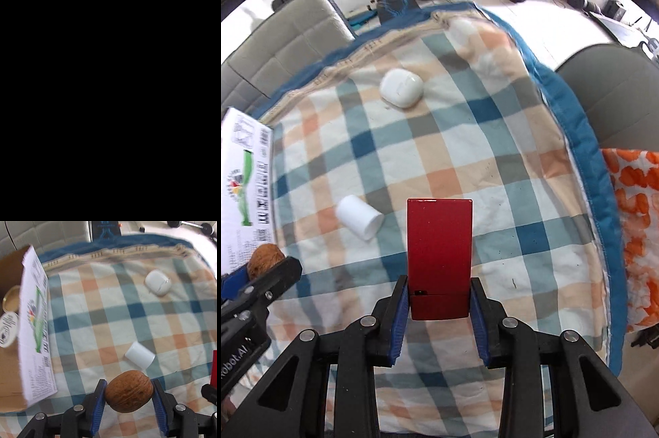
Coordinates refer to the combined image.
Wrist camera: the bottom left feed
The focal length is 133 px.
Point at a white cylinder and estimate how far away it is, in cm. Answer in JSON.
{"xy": [139, 357], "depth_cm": 21.8}
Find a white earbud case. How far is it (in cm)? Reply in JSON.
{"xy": [158, 282], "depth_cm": 24.1}
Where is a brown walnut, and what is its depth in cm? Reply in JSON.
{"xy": [129, 394], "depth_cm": 9.7}
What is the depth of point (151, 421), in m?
0.225
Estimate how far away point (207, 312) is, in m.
0.251
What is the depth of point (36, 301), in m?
0.173
